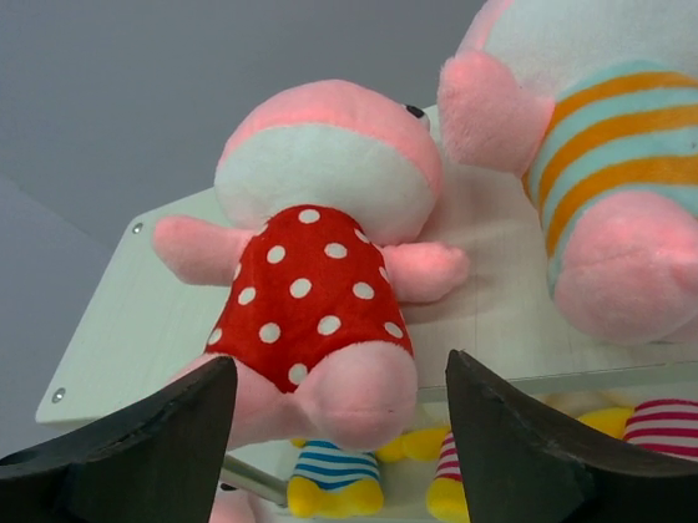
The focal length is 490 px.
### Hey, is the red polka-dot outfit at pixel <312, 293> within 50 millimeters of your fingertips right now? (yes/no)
yes

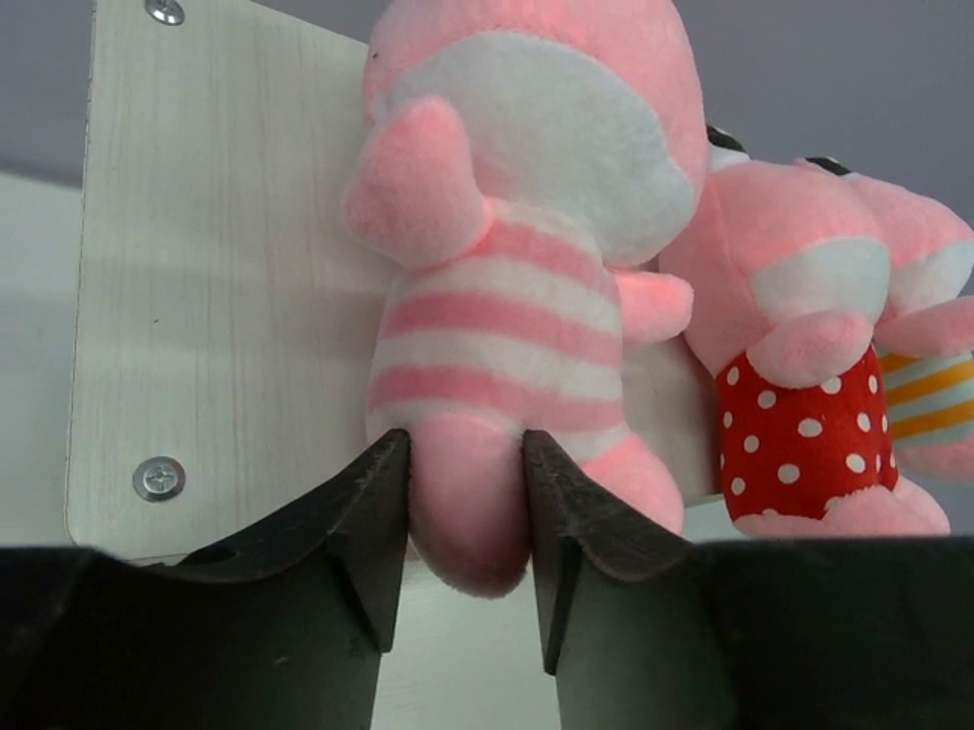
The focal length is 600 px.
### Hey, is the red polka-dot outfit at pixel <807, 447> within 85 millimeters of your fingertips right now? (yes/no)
no

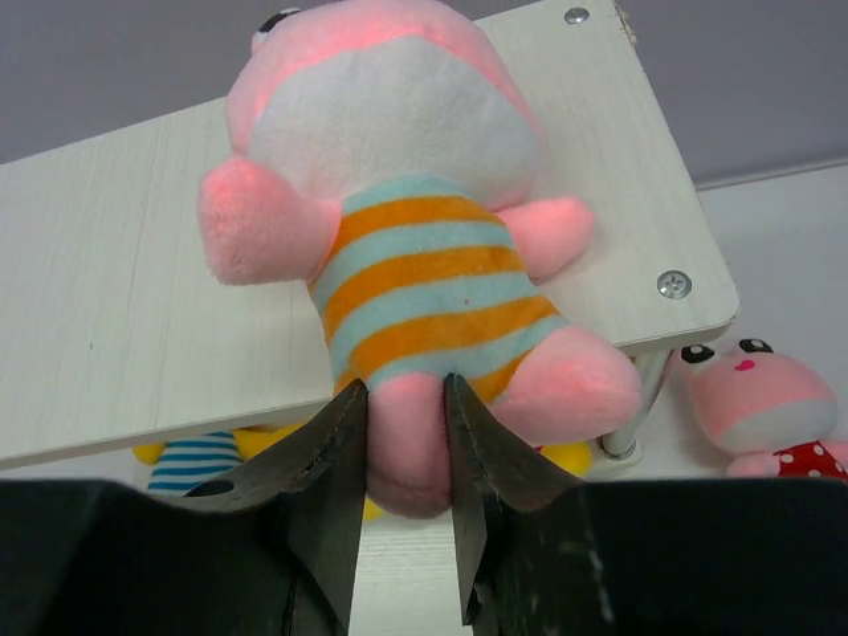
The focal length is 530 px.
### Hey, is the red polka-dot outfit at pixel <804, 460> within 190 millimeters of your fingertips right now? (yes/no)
no

